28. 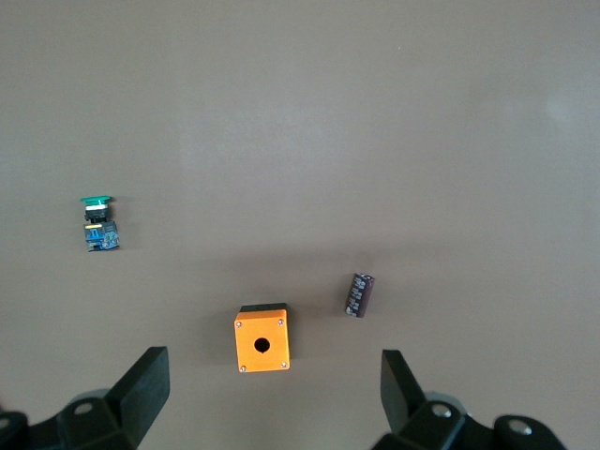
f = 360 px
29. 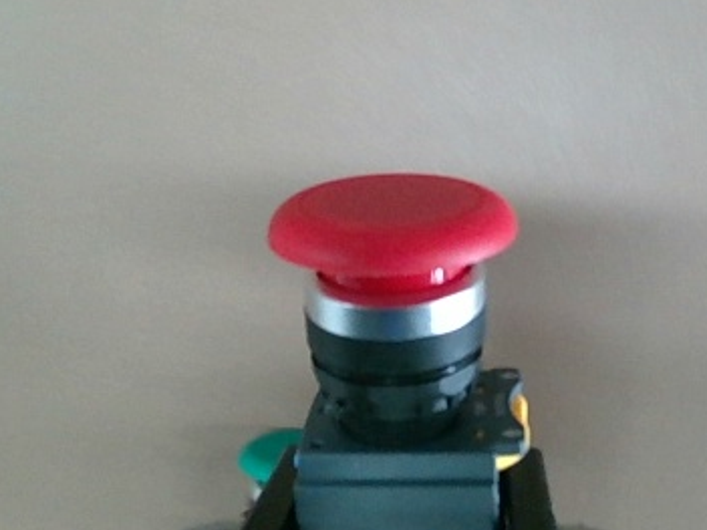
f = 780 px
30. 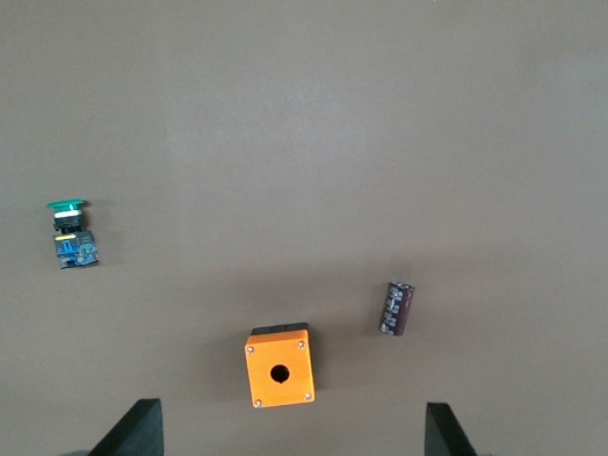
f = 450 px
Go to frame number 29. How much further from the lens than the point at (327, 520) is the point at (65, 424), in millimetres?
around 201 millimeters
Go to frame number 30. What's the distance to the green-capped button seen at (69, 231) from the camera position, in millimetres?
around 533 millimeters
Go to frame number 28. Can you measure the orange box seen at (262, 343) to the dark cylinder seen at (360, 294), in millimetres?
around 159 millimeters
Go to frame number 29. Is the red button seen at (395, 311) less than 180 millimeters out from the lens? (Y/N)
Y
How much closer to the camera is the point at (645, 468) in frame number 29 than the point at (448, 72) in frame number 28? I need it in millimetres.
231 millimeters
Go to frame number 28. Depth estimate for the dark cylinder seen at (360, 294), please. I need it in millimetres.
around 539 millimeters
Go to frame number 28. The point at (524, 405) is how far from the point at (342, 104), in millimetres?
around 573 millimeters
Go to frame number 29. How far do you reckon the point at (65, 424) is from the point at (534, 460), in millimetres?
around 240 millimeters
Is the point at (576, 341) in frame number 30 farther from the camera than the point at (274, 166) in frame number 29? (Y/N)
Y
